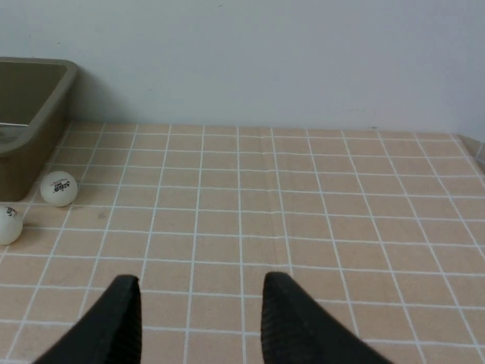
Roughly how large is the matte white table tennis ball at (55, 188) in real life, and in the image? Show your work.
Real size ≈ 3.9 cm
Edge pixels: (40, 188), (77, 188)
Size in pixels = 77 - 40 = 37 px
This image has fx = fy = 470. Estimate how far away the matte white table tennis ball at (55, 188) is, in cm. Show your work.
Distance from the camera = focal length * real size / size in pixels = 470 * 3.9 / 37 = 49.5 cm
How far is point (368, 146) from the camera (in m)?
0.624
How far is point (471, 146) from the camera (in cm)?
63.9
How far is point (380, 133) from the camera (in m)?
0.650
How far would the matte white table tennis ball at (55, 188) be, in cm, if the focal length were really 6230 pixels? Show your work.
Distance from the camera = focal length * real size / size in pixels = 6230 * 3.9 / 37 = 656.7 cm
